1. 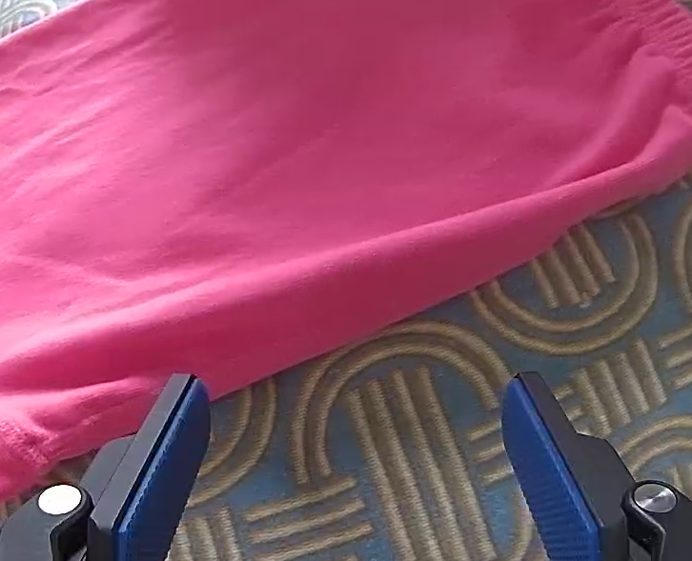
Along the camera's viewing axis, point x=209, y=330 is 15.0 centimetres out.
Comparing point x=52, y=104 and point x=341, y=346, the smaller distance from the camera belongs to point x=341, y=346.
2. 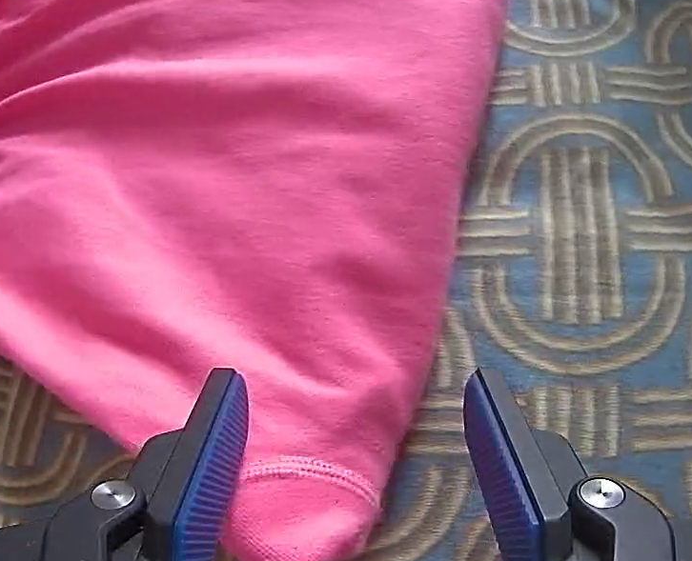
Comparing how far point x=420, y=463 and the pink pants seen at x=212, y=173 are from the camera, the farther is the pink pants seen at x=212, y=173.
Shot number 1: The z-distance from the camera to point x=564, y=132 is 16.5 centimetres.
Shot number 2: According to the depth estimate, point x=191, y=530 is 8.0 centimetres from the camera.
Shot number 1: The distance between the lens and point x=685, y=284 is 15.5 centimetres.
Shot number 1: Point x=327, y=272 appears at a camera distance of 15.0 centimetres.
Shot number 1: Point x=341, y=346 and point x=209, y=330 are 3.6 centimetres apart.
